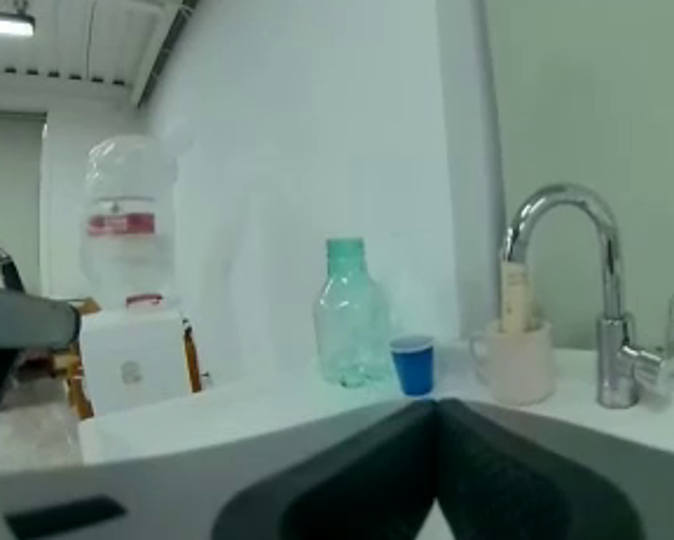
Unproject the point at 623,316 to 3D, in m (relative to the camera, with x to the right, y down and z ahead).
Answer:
(0.308, 0.063, 0.306)

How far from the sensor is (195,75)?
73.57 inches

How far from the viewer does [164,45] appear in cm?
265.0

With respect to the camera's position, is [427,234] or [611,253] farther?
[427,234]

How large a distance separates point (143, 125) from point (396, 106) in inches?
157.96

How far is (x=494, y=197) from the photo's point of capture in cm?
59.8

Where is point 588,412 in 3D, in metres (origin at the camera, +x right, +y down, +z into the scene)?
(0.278, 0.178, 0.331)

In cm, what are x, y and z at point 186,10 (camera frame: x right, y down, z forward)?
(-119.4, -178.8, 216.0)

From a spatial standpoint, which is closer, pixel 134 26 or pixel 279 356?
pixel 279 356

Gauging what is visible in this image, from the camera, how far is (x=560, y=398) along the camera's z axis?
374 millimetres

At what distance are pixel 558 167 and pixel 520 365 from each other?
0.36 meters

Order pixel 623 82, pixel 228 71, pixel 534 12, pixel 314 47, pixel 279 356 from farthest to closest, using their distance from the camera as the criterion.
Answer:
pixel 228 71, pixel 279 356, pixel 314 47, pixel 534 12, pixel 623 82

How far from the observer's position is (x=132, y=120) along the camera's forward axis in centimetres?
367.3

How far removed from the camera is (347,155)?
0.75 m

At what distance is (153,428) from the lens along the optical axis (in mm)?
450

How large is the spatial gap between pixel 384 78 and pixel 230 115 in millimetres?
931

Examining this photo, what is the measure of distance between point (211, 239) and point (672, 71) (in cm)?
166.3

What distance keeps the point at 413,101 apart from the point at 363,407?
515mm

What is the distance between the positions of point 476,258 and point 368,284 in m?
0.19

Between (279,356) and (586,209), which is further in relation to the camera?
(279,356)

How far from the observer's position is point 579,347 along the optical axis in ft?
1.66

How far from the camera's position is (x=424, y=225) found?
58.6 centimetres

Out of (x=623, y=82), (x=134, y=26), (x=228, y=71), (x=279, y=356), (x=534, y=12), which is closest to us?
(x=623, y=82)
